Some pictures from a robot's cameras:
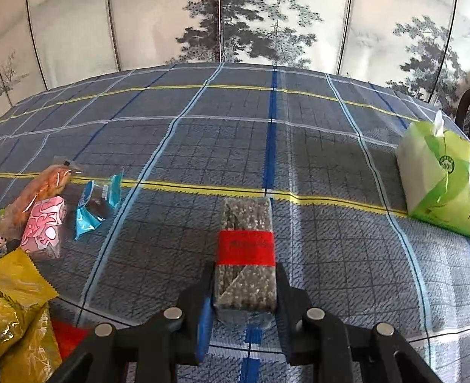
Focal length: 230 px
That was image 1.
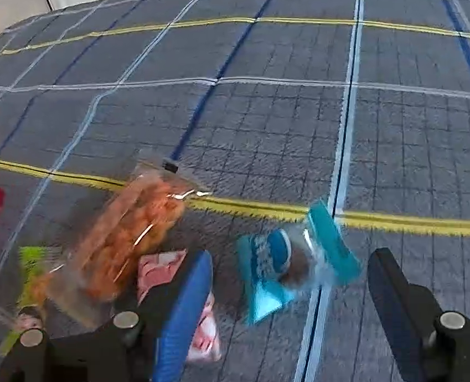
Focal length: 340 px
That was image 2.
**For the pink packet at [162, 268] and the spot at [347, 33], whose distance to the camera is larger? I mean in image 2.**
the spot at [347, 33]

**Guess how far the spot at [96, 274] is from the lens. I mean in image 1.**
12.6 cm

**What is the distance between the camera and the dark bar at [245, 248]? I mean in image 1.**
10.1 cm

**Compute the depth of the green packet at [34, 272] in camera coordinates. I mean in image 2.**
17.5 cm

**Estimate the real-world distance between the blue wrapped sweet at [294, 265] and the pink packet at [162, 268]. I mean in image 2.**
5.7 cm

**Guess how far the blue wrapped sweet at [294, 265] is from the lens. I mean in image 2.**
13.2 cm

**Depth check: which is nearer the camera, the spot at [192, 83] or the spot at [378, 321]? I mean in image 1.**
the spot at [378, 321]

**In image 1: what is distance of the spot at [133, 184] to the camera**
18.2 cm

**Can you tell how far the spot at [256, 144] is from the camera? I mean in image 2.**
20.9 cm

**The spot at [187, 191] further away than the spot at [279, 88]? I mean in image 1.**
no

